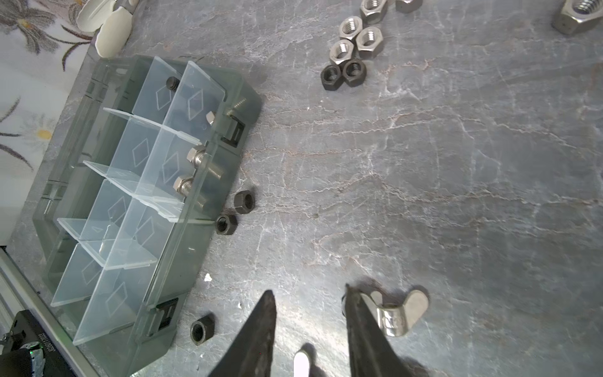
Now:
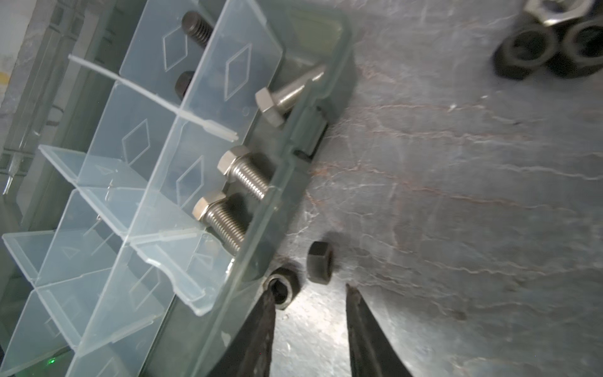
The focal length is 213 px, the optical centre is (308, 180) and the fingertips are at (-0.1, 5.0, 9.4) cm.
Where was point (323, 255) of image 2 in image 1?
[241, 194]
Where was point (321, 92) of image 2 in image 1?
[229, 106]
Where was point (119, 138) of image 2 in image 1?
[130, 149]
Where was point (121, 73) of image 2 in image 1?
[133, 112]
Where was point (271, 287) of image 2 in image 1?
[219, 223]
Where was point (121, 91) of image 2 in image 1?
[132, 123]
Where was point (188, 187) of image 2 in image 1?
[170, 171]
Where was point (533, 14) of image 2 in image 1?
[332, 60]
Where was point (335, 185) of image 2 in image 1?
[255, 161]
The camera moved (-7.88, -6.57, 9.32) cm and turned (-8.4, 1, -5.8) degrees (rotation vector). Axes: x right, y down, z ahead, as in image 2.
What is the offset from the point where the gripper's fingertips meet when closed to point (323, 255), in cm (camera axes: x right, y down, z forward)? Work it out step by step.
In image 1: (241, 194)
Lens distortion: small
Without the rotation = (241, 194) rotated by (8.4, -1, 5.8) degrees = (237, 156)
Shift in y = 156 - 255 = -99 px
Pixels from centre = 156 - 180 = -24 px
Depth = (focal length · move down - pixels from centre · move ahead) / shift = (213 · (-6.57) - (-24) · 9.32) / (-99) = (-1399.41 - (-223.68)) / (-99) = -1175.73 / (-99) = 11.9 cm
Right of the camera ≈ 0.8 cm
Down from the camera ≈ 3.9 cm
From the fingertips = (right, down, depth) - fingertips = (0.8, 3.9, 11.9) - (-0.1, 5.0, 9.4) = (0.9, -1.1, 2.5) cm
Between the fingers? no
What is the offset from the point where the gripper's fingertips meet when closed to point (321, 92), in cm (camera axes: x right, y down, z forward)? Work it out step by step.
In image 1: (229, 106)
Lens distortion: small
Without the rotation = (229, 106) rotated by (8.4, -1, 5.8) degrees = (229, 60)
Shift in x = 229 - 321 = -92 px
Pixels from centre = 229 - 308 = -79 px
Depth = (focal length · move right - pixels from centre · move ahead) / shift = (213 · (-7.88) - (-79) · 9.32) / (-92) = (-1678.44 - (-736.28)) / (-92) = -942.16 / (-92) = 10.2 cm
Right of the camera ≈ 0.6 cm
Down from the camera ≈ -4.0 cm
From the fingertips = (right, down, depth) - fingertips = (0.6, -4.0, 10.2) - (-0.1, 5.0, 9.4) = (0.7, -9.0, 0.8) cm
Between the fingers? no
